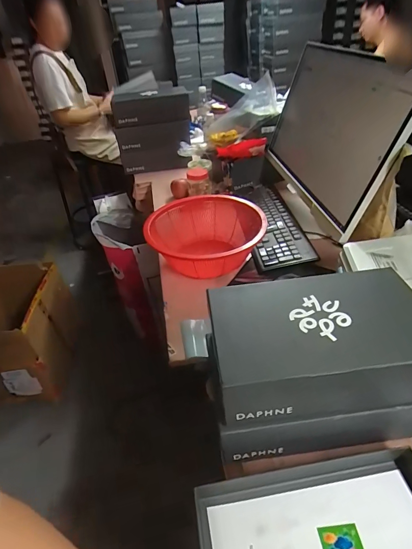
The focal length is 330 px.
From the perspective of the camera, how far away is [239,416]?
1.406 ft

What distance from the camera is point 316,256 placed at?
0.831 m

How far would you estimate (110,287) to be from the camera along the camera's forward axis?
178.9cm

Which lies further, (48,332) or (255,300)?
(48,332)

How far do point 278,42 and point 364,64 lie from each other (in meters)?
1.461

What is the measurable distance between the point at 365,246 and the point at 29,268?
132.4 centimetres

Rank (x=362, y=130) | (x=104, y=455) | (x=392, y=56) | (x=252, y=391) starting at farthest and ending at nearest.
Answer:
(x=392, y=56), (x=104, y=455), (x=362, y=130), (x=252, y=391)

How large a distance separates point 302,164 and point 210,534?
3.924 ft

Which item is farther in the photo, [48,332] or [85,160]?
[85,160]

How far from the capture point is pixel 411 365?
396mm

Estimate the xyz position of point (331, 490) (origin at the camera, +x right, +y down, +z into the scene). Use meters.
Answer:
(0.171, 0.294, 0.456)

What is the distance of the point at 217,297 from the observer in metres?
0.515

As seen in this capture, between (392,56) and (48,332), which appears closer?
(48,332)

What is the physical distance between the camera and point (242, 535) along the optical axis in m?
0.424

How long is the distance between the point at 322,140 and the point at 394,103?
0.875 ft

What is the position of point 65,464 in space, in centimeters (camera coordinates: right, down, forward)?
(-48.4, 65.4, 115.3)

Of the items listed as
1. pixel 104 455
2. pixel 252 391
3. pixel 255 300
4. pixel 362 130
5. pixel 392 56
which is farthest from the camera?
pixel 392 56

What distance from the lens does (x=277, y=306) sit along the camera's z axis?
19.04 inches

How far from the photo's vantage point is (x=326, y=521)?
16.92 inches

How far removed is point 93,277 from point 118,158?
684 mm

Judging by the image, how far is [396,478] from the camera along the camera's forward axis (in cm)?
45.7

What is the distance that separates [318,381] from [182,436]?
1180 millimetres

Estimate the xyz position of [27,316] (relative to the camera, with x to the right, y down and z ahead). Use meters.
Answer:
(-0.635, 0.150, 1.193)
